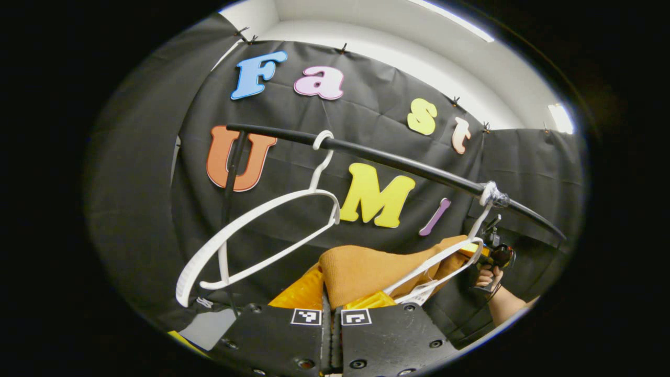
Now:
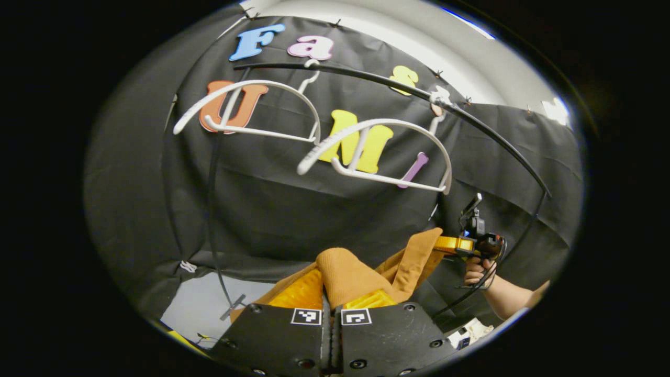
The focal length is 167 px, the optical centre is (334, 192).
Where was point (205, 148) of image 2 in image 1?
[215, 203]
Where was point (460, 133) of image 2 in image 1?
[482, 167]
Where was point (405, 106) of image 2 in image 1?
[426, 148]
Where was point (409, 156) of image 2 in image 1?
[431, 204]
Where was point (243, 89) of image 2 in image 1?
[249, 139]
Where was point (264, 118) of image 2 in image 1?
[275, 175]
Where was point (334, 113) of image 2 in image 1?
[351, 167]
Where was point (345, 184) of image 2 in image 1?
[365, 240]
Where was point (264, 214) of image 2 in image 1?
[281, 268]
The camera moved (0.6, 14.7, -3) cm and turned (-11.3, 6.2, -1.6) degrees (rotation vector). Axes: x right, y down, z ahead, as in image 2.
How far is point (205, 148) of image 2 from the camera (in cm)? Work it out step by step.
Same point in image 1: (215, 203)
Lens distortion: too large to triangulate
Depth ≈ 55.7 cm
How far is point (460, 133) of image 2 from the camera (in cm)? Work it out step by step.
Same point in image 1: (482, 167)
Lens distortion: too large to triangulate
Depth ≈ 76.8 cm
